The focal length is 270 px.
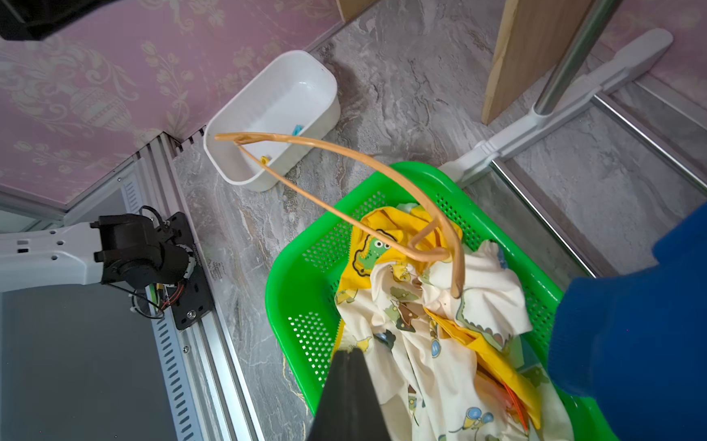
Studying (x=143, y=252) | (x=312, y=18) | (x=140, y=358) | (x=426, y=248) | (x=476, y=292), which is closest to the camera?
(x=476, y=292)

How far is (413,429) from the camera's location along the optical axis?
0.29 meters

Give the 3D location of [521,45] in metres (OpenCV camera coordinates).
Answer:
(0.201, -0.196, 0.326)

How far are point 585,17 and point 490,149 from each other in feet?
0.51

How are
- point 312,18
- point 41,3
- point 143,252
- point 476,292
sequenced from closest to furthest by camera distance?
point 41,3 < point 476,292 < point 143,252 < point 312,18

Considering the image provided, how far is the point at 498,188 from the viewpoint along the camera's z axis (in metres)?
0.41

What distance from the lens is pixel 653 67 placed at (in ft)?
1.31

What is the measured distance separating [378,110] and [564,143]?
0.29 metres

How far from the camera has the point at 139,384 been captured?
453 millimetres

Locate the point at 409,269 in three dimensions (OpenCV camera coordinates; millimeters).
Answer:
(67, 54, 332)

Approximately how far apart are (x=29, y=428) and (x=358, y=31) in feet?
3.03

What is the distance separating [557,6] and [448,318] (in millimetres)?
357

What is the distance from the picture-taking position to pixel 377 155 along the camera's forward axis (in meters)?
0.47

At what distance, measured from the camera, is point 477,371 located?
27.7 cm

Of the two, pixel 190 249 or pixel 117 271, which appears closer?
pixel 117 271

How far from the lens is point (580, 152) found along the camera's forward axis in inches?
15.53

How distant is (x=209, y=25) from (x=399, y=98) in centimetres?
38.9

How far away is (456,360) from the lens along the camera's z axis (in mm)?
273

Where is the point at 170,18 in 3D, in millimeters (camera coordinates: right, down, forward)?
(-327, -337, 463)

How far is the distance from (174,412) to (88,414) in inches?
6.90

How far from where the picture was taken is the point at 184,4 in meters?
0.46

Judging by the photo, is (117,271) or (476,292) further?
(117,271)

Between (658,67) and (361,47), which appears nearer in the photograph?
(658,67)
